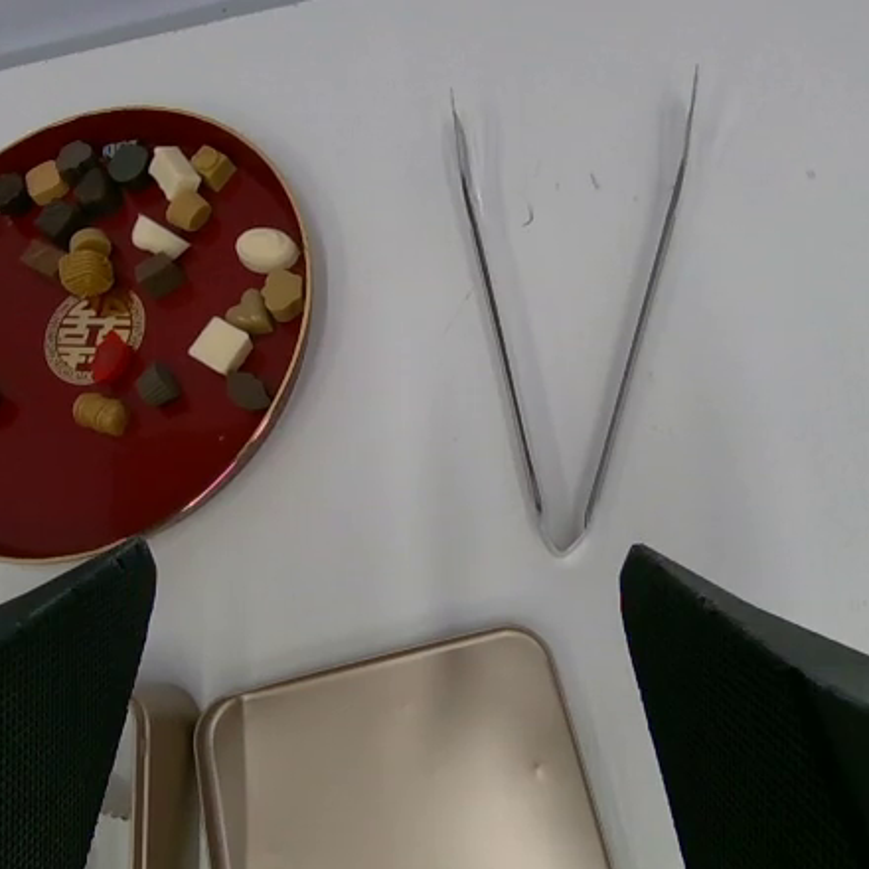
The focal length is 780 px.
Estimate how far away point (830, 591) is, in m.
0.350
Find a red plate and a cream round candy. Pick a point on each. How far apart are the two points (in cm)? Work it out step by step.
Red plate: at (36, 484), depth ≈ 45.6 cm
Cream round candy: at (265, 251), depth ≈ 45.5 cm
Gap across the image ≈ 19.3 cm
Depth gap = 45.6 - 45.5 = 0.1 cm
Total distance = √(gap across the image² + depth gap²) = √(19.3² + 0.1²) = 19.3 cm
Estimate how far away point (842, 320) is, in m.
0.385
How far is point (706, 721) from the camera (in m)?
0.113
